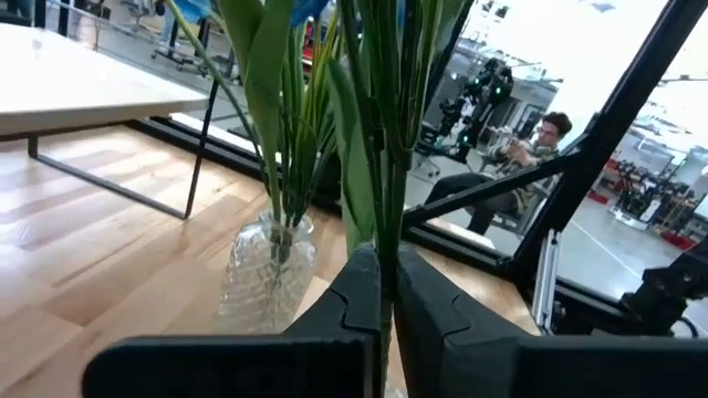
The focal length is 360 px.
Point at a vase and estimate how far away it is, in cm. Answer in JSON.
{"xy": [271, 264], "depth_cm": 22.0}
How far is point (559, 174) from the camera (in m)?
0.567
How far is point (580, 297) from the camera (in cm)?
60.0
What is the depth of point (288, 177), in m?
0.208
